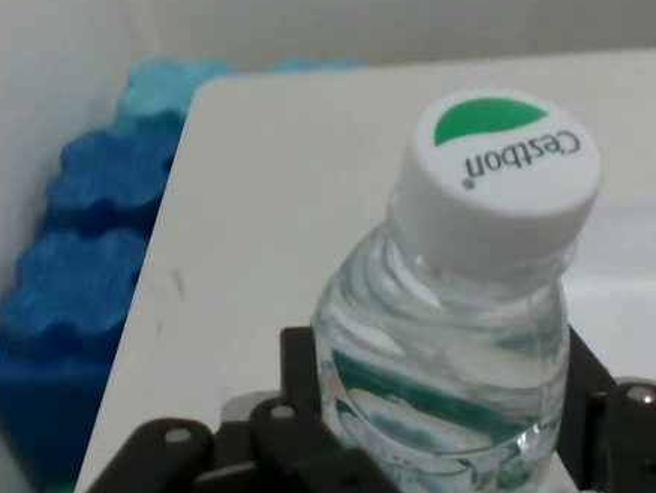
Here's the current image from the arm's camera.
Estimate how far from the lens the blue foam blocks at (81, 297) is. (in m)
0.732 m
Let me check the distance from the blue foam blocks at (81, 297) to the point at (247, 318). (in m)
0.176 m
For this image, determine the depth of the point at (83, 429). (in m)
0.736 m
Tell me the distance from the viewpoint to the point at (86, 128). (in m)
1.005 m
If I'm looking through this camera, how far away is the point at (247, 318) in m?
0.634 m
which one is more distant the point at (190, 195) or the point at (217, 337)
the point at (190, 195)
